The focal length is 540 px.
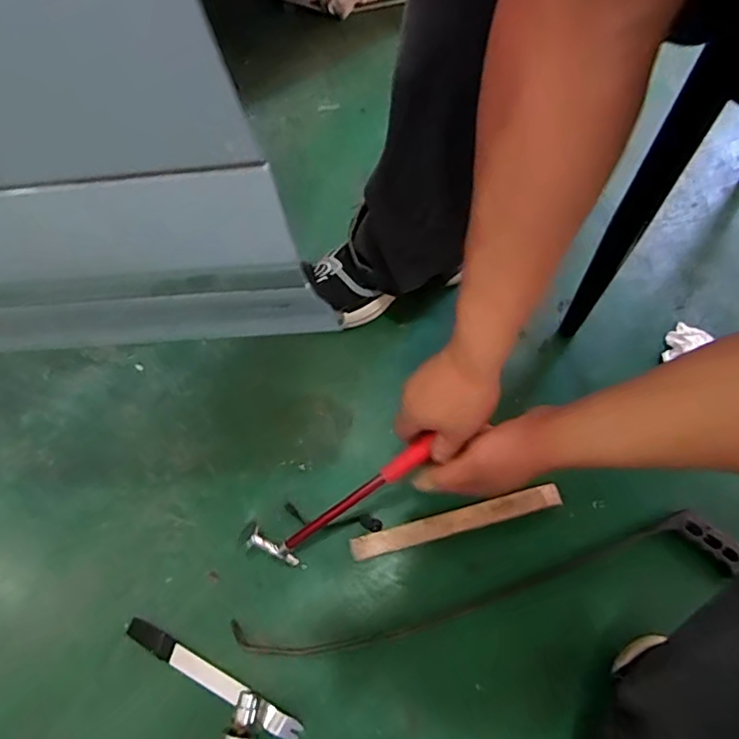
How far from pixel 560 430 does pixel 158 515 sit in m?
0.530

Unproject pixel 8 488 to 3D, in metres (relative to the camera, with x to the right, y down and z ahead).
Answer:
(-0.474, 0.160, 0.724)

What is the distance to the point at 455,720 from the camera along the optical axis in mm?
600

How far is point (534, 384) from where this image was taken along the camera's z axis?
807mm

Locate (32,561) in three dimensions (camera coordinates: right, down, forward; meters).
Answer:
(-0.420, 0.243, 0.675)

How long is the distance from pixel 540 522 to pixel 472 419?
11.47 inches

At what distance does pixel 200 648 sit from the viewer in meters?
0.635

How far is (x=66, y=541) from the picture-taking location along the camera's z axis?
0.688 m

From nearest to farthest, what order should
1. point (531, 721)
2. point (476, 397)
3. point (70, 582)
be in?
point (476, 397) → point (531, 721) → point (70, 582)

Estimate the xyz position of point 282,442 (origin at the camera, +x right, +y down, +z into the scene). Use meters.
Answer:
(-0.119, 0.105, 0.746)

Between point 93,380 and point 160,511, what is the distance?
223 millimetres

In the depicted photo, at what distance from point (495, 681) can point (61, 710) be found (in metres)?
0.513

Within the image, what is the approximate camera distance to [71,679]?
616 mm

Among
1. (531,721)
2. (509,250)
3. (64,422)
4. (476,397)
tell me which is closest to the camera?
(509,250)

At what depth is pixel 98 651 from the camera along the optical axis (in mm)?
631

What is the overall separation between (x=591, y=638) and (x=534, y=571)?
0.440 ft

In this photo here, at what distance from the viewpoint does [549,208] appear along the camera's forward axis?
1.203 ft

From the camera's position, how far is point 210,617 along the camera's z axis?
65.2 centimetres

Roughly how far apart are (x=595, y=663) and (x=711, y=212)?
2.403ft

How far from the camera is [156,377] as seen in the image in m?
0.783

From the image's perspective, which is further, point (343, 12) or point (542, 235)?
point (343, 12)

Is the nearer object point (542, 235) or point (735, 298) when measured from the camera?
point (542, 235)

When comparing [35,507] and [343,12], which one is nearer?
[35,507]
